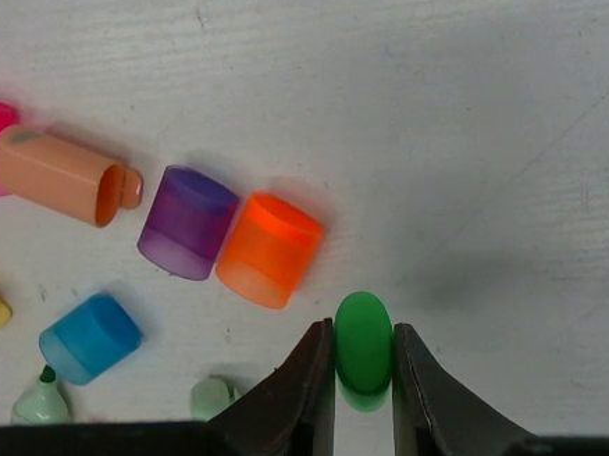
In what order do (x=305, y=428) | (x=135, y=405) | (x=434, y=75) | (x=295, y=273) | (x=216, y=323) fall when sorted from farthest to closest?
(x=135, y=405)
(x=216, y=323)
(x=295, y=273)
(x=434, y=75)
(x=305, y=428)

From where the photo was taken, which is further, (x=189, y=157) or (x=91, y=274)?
(x=91, y=274)

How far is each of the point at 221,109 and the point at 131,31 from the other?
3.7 centimetres

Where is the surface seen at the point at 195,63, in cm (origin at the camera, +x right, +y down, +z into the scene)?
(-3.3, -5.1, 17.6)

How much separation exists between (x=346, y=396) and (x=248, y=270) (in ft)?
0.201

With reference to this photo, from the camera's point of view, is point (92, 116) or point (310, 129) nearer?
point (310, 129)

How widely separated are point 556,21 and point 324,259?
9.9 cm

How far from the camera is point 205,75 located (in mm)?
176

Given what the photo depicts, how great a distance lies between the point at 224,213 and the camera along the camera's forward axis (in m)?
0.178

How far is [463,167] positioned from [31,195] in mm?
139

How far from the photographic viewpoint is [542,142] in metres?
0.151

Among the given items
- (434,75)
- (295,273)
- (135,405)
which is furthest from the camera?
(135,405)

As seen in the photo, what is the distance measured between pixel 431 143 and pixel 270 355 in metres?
0.097

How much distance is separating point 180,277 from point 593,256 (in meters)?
0.132

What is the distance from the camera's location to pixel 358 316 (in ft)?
0.440

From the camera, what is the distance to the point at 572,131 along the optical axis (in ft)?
0.485

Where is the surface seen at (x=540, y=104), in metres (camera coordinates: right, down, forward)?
(0.066, -0.035, 0.148)

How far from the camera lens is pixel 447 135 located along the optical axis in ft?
0.521

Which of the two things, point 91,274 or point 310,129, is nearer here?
point 310,129

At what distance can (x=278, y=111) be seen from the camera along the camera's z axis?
0.173m

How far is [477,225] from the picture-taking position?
16.4 centimetres

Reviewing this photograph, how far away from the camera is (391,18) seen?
6.06 inches

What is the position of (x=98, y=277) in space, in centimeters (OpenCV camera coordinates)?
(-7.7, 1.9, 21.5)
